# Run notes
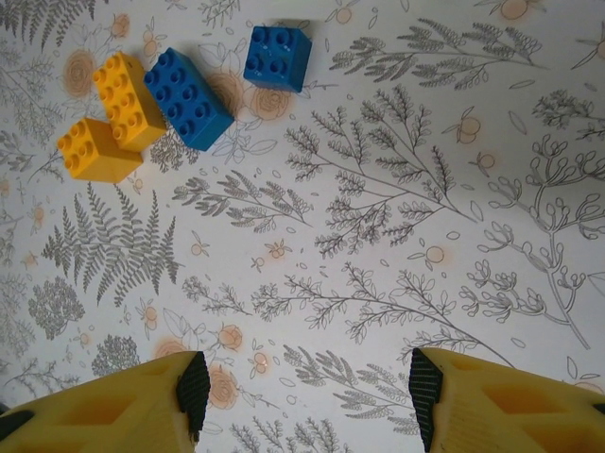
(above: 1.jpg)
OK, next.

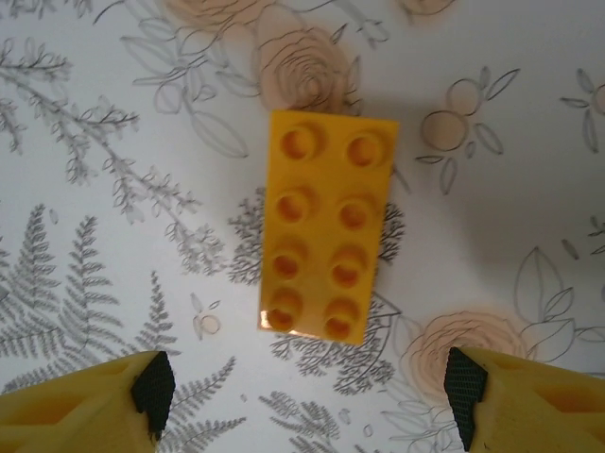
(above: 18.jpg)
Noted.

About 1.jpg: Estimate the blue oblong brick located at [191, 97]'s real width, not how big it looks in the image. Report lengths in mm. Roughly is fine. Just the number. 36
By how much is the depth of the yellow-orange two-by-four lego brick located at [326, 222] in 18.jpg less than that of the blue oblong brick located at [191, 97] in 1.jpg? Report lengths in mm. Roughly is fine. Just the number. 137
